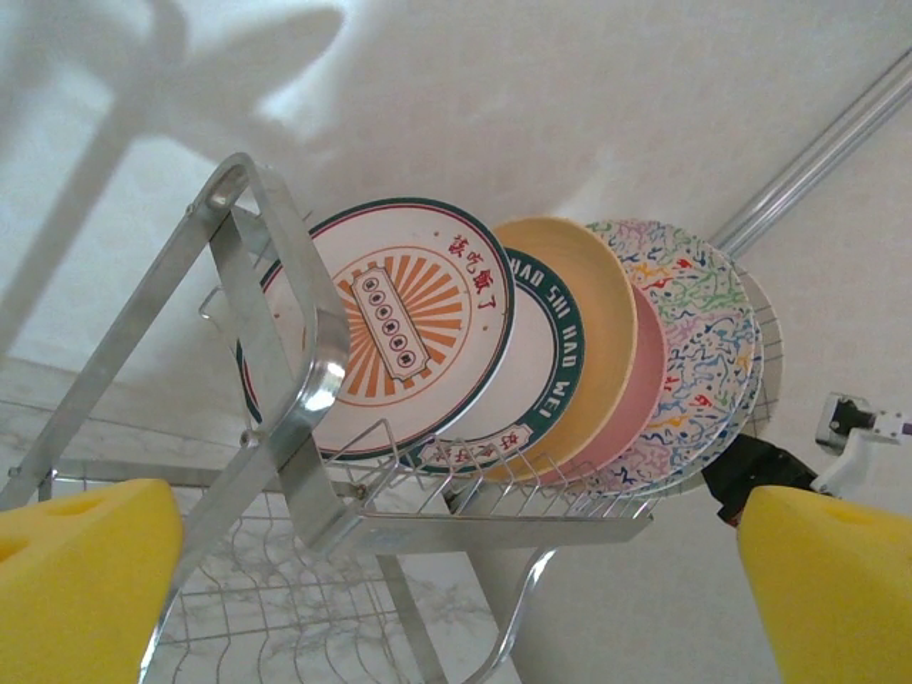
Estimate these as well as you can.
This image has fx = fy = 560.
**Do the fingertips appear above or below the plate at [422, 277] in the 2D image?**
Below

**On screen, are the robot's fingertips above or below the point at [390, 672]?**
Above

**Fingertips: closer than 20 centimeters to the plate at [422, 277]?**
No

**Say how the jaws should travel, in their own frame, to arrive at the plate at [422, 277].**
2.6 centimeters to the left, 6.8 centimeters down, 26.0 centimeters forward

